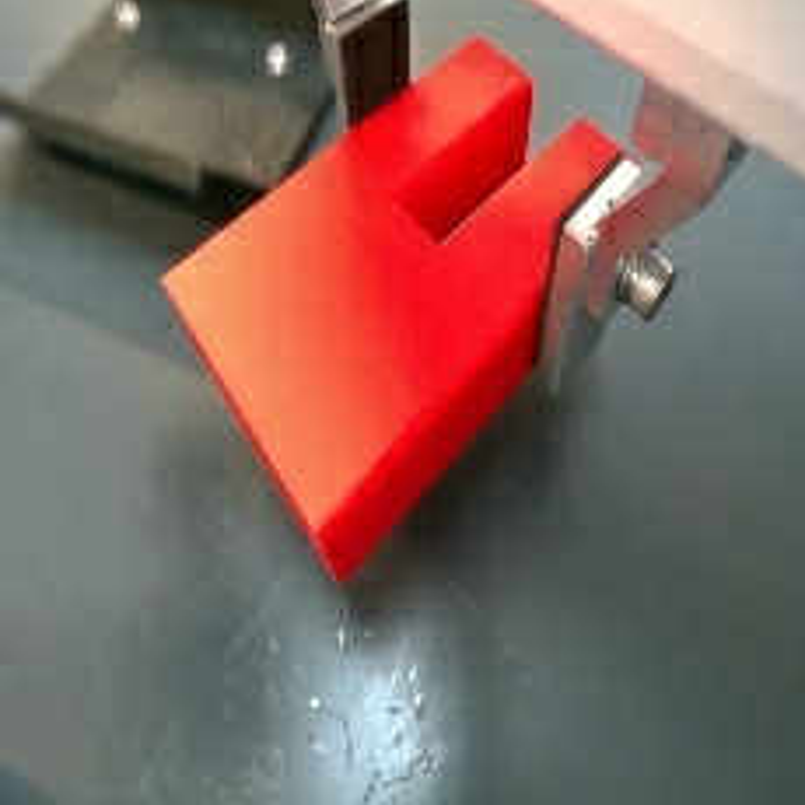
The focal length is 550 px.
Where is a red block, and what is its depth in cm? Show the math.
Pixel: (372, 313)
Opposite edges: (251, 430), (614, 144)
Size in the image = sqrt((614 - 251)^2 + (430 - 144)^2) = 462 px
True size: about 10.8 cm
Distance from the camera = focal length * true size / size in the image = 550 * 10.8 / 462 = 12.9 cm
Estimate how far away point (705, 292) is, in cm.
18.0
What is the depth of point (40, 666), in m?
0.137
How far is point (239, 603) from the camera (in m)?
0.142
